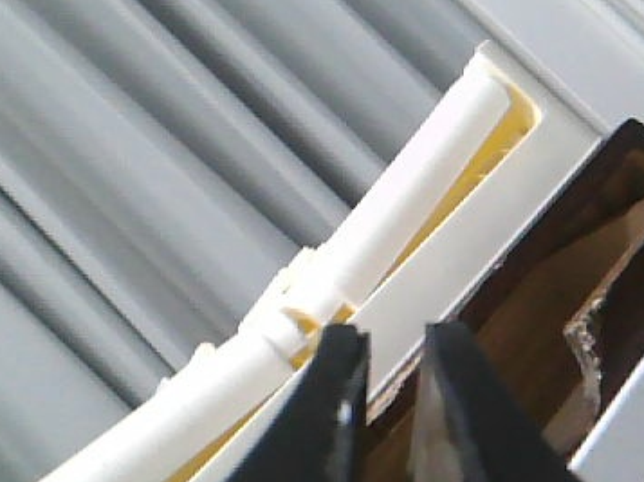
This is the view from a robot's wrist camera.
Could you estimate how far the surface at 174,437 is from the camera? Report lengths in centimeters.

Estimated at 33.0 cm.

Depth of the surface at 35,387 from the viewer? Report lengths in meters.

Looks like 0.823 m.

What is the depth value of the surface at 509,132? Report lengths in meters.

Around 0.408 m.

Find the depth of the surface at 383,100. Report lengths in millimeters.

It's roughly 1027 mm from the lens.

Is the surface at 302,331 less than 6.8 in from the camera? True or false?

false

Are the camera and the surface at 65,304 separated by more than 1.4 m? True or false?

false

